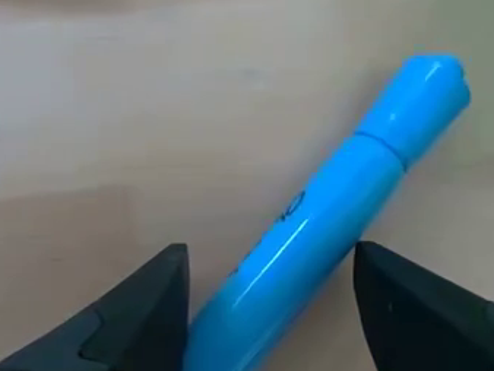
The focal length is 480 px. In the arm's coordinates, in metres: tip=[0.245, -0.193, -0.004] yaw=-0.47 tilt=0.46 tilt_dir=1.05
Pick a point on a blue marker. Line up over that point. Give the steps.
Blue marker: pixel (240, 326)
Spot straight below the gripper: (280, 267)
Error right in the picture ≈ -0.009 m
Error up in the picture ≈ -0.011 m
Picture right, in the arm's axes = (cos(yaw), sin(yaw)) = (cos(-0.47), sin(-0.47)) = (0.892, -0.453)
Picture up, in the arm's axes = (-sin(yaw), cos(yaw)) = (0.453, 0.892)
Move = error right × picture right + error up × picture up = -0.009 × (0.892, -0.453) + (-0.011) × (0.453, 0.892) = (-0.013, -0.006) m
Goal = tip + move = (0.245, -0.193) + (-0.013, -0.006) = (0.232, -0.199) m
Distance to move = √((-0.013)² + (-0.006)²) = 0.014 m
Lined up before the move (within 0.02 m)? 0.014 < 0.02, so yes
